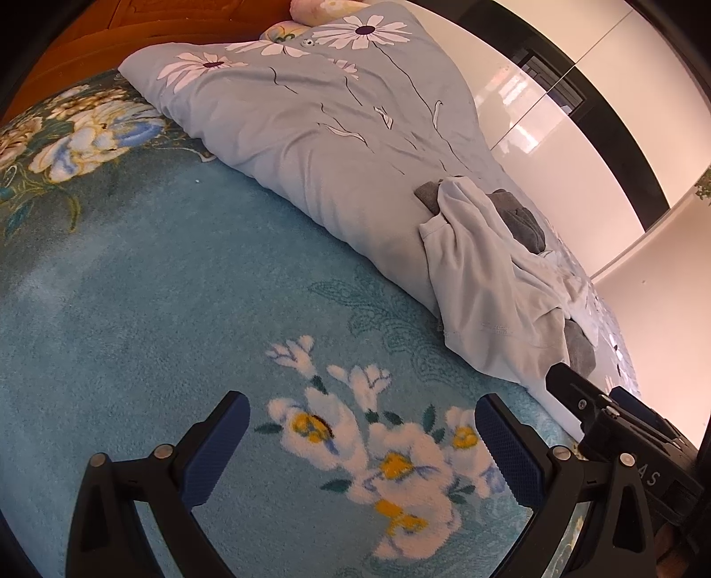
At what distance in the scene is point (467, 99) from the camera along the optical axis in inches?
25.70

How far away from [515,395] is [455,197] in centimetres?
23.5

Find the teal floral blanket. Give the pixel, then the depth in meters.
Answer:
(156, 276), 0.145 meters

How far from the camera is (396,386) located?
201mm

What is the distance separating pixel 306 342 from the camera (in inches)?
7.23

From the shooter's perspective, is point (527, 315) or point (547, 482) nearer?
point (547, 482)

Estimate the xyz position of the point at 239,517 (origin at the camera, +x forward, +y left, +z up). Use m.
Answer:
(0.105, 0.064, -0.109)

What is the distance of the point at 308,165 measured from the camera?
0.21 metres

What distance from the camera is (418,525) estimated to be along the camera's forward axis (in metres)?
0.15

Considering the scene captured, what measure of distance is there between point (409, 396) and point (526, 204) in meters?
0.96

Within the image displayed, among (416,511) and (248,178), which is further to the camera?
(248,178)

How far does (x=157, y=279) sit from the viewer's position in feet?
0.47

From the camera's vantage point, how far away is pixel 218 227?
7.43 inches

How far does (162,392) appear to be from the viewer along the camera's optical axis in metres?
0.12

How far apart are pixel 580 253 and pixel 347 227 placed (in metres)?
1.70

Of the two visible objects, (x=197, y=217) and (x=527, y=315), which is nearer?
(x=197, y=217)

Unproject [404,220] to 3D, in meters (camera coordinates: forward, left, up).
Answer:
(0.236, -0.041, 0.084)

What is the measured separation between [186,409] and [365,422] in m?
0.12
